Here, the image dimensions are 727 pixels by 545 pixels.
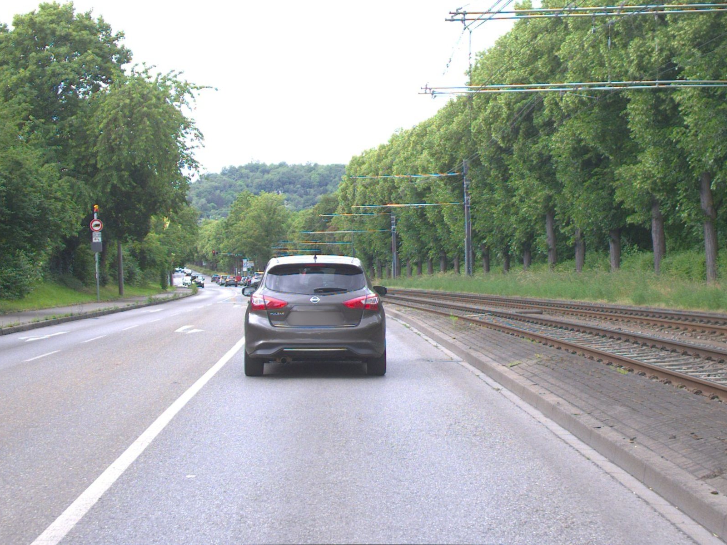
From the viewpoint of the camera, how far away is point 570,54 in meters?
61.7

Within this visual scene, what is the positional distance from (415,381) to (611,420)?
6310mm

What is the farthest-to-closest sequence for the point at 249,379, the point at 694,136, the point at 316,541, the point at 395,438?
the point at 694,136 > the point at 249,379 > the point at 395,438 > the point at 316,541

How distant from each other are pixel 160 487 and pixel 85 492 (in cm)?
63

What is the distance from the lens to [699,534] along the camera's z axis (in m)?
8.41

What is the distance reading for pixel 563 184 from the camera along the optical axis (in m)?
78.3

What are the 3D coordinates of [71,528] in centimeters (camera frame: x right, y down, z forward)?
(-158, 138, 844)

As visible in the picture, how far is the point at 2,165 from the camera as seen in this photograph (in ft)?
157

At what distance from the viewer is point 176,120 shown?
7601 centimetres

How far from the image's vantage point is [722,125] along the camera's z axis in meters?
44.5

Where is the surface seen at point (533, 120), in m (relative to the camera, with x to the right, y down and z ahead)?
(8.35, -7.44, 76.57)

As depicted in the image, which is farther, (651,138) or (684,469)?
(651,138)

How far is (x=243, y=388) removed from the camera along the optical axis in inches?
688

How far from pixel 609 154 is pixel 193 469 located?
58154 millimetres

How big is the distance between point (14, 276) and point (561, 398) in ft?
144

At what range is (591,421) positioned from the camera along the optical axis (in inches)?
505

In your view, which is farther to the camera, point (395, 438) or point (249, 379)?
point (249, 379)

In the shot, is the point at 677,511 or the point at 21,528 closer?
the point at 21,528

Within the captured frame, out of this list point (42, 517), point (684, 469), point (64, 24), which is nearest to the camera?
point (42, 517)

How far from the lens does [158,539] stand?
27.0ft

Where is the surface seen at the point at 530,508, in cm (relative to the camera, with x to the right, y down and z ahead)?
(99, 140, 929)

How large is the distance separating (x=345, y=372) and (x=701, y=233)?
159 ft

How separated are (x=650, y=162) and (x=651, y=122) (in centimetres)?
443
